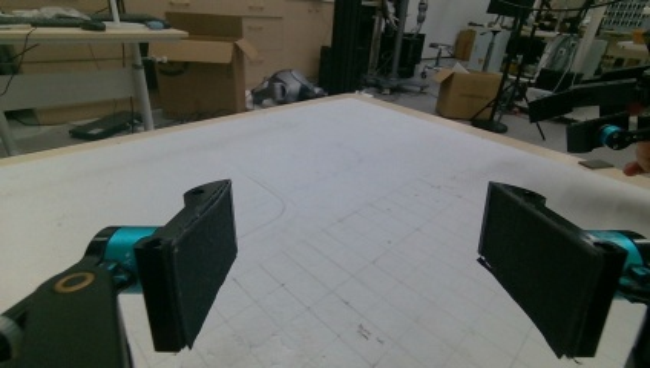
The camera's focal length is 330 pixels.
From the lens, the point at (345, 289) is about 207mm away.
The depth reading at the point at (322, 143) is 413mm.
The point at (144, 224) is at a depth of 249mm.
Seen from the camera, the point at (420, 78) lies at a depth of 3912mm.
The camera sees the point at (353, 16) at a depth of 1322mm.
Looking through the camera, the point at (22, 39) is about 1090mm away.
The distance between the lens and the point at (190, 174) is 321mm.
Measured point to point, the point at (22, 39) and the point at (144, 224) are 1307mm apart.
